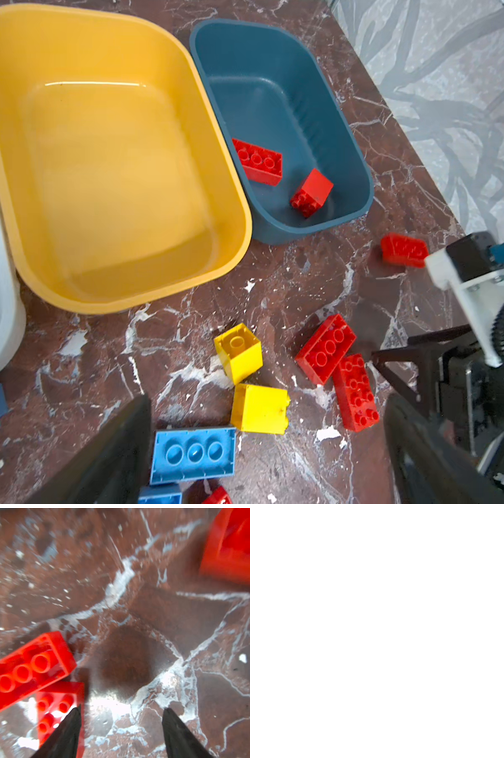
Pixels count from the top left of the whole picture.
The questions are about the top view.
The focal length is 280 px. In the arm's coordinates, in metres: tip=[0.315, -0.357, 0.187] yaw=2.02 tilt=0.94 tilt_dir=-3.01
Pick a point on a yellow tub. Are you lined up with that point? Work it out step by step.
Yellow tub: at (92, 85)
Spot straight below the gripper: (184, 396)
Offset right in the picture ≈ -0.123 m
Offset up in the picture ≈ 0.272 m
Picture right, in the arm's axes = (cos(yaw), sin(yaw)) = (cos(2.02), sin(2.02)) = (-0.434, 0.901)
Picture up, in the arm's axes = (-sin(yaw), cos(yaw)) = (-0.901, -0.434)
Move = offset right × picture right + offset up × picture up = -0.123 × (-0.434, 0.901) + 0.272 × (-0.901, -0.434) = (-0.192, -0.229) m
New position = tip + move = (0.315, -0.357) + (-0.192, -0.229) = (0.123, -0.586) m
Distance to move = √((-0.192)² + (-0.229)²) = 0.299 m
Lined up (within 0.02 m)? 0.299 ≥ 0.02, so no
